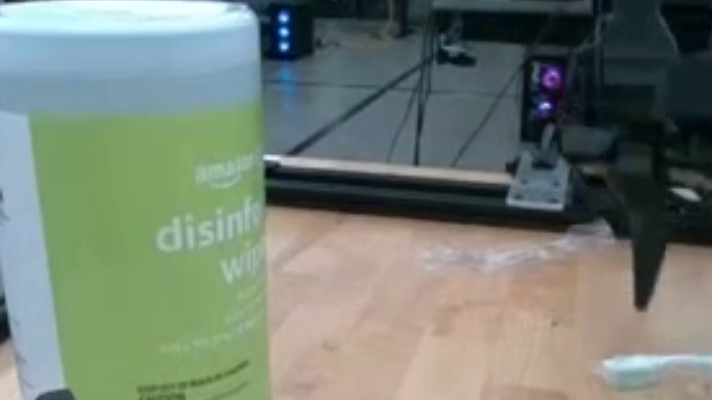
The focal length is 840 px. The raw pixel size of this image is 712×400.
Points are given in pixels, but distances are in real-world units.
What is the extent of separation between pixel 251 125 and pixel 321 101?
14.787 ft

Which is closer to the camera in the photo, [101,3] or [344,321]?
[101,3]

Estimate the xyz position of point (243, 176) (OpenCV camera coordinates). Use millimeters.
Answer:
(-42, -8, 316)

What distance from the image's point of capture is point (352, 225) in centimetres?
74.5

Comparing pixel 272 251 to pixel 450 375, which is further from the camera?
pixel 272 251

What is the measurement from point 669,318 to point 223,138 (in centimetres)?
38.0

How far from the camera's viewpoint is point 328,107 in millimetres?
4766

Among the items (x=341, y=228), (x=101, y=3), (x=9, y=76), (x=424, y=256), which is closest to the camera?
(x=9, y=76)

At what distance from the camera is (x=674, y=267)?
0.650 m

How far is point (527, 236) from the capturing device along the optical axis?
72.3 centimetres

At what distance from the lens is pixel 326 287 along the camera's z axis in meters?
0.609

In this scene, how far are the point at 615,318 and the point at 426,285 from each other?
137mm

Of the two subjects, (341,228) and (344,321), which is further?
(341,228)

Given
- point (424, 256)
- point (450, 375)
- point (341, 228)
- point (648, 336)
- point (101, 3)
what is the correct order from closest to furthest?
point (101, 3) < point (450, 375) < point (648, 336) < point (424, 256) < point (341, 228)

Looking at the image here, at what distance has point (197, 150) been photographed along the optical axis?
296 mm

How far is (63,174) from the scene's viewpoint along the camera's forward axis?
288 millimetres

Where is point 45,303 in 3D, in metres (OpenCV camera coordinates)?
(-0.114, 0.038, 0.309)

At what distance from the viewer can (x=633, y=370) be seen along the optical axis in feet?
1.547

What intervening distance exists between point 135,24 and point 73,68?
2.5 centimetres

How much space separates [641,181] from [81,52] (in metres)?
0.313

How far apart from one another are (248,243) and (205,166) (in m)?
0.040

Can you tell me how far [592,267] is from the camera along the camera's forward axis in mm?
649

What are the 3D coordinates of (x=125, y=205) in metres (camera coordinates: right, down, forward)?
(-0.079, 0.002, 0.293)
